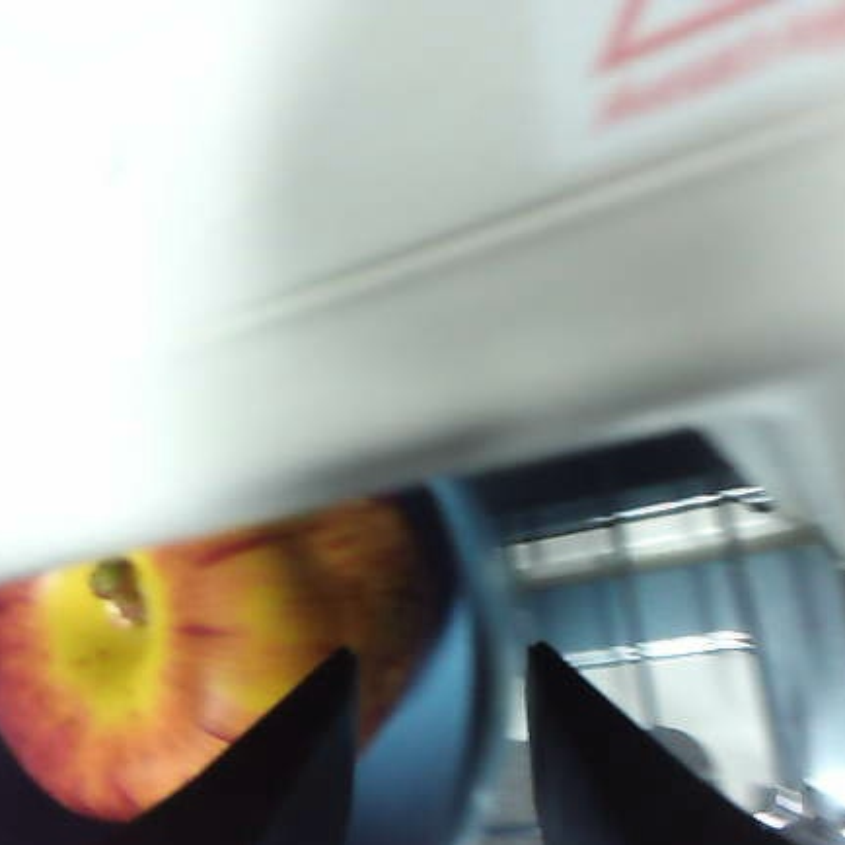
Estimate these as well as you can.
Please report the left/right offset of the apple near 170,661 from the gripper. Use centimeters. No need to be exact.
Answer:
Left 4 centimeters.
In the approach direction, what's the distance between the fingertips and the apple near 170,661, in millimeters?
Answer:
6 millimeters.
